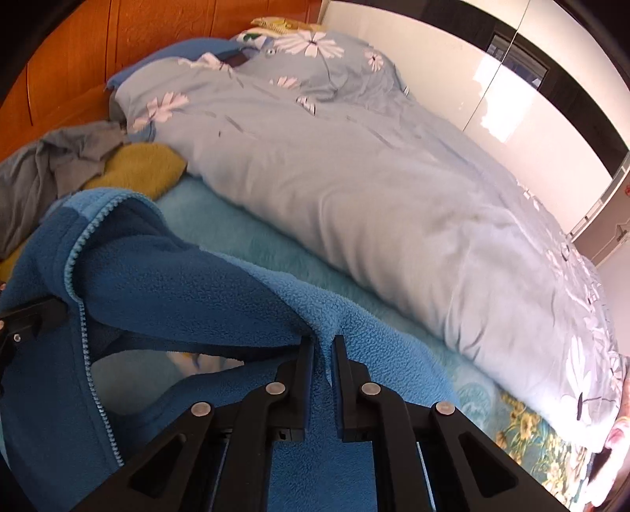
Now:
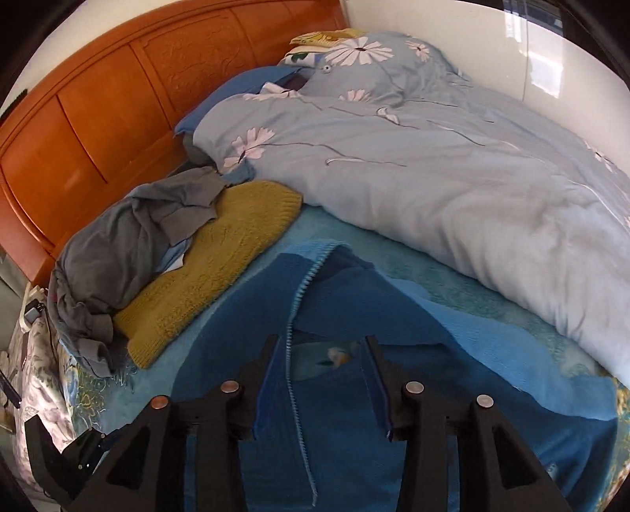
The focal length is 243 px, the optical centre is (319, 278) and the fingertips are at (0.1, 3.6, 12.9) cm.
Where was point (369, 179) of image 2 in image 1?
[253, 154]
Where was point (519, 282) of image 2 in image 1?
[401, 283]
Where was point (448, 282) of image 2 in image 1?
[313, 273]
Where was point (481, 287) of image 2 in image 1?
[353, 284]
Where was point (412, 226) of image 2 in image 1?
[283, 206]
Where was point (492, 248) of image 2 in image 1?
[371, 240]
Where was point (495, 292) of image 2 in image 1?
[369, 292]
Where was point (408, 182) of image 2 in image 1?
[294, 163]
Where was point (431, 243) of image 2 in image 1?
[300, 226]
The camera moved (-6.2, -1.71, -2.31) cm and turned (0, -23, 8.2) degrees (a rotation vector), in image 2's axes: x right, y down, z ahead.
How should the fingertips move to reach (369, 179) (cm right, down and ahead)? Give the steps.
Same point in image 1: (253, 154)
Lens distortion: too large to triangulate
Depth by eye ≈ 31.5 cm
Right of the camera ≈ 7.0 cm
Down from the camera ≈ -13.8 cm
From the fingertips = (right, down, depth) - fingertips = (7.0, -13.8, 31.5) - (0.1, 3.6, 12.9) = (6.9, -17.4, 18.6) cm
Between the fingers? no
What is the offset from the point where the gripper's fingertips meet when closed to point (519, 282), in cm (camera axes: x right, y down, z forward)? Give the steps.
Same point in image 1: (401, 283)
Lens distortion: noticeable, but triangulation still works here
With the camera's turn undone = (401, 283) rotated by (0, 23, -8.2) degrees = (535, 261)
Parallax in y = 261 - 282 = -21 px
Pixels from centre = 261 - 278 = -17 px
Depth = (focal length × move down - pixels from centre × move ahead) / parallax = (243 × (-1.71) - (-17) × (-2.31)) / (-21) = (-415.53 - 39.27) / (-21) = -454.8 / (-21) = 21.7 cm
Right of the camera ≈ 24.0 cm
Down from the camera ≈ 0.5 cm
From the fingertips = (right, down, depth) - fingertips = (24.0, 0.5, 21.7) - (0.1, 3.6, 12.9) = (23.9, -3.1, 8.8) cm
Between the fingers? no
